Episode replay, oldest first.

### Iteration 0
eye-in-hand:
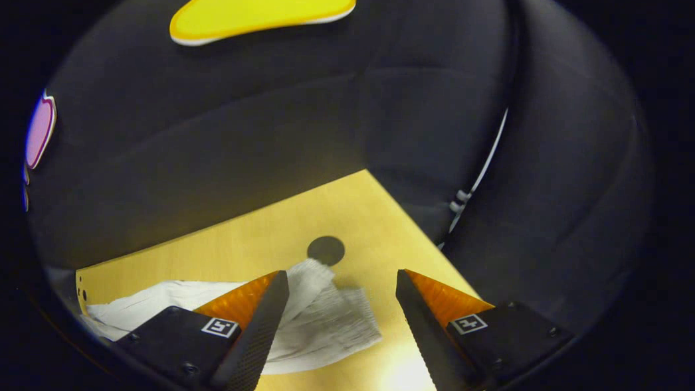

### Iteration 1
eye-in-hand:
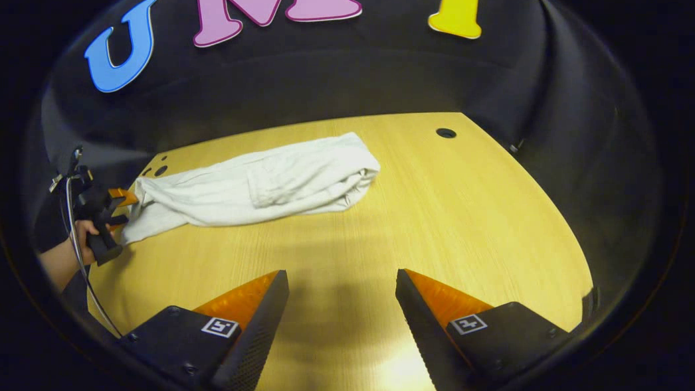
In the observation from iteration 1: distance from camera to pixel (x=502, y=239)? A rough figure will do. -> Looks like 11 in.
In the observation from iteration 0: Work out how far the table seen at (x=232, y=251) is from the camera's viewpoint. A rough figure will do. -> The table seen at (x=232, y=251) sits about 12 in away.
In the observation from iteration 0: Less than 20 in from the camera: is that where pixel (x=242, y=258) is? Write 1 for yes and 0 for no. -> 1
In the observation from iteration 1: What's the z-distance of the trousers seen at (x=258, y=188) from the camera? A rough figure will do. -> Close to 14 in.
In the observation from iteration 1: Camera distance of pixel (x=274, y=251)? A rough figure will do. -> Roughly 12 in.
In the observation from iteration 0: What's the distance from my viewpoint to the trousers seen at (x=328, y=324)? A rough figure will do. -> Maybe 9 in.
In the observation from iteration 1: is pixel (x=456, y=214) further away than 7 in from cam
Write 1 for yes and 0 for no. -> 1
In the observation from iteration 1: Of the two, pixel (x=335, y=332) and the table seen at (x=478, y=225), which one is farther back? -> The table seen at (x=478, y=225) lies farther out.
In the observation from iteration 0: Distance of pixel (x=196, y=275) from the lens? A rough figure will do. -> 11 in, roughly.
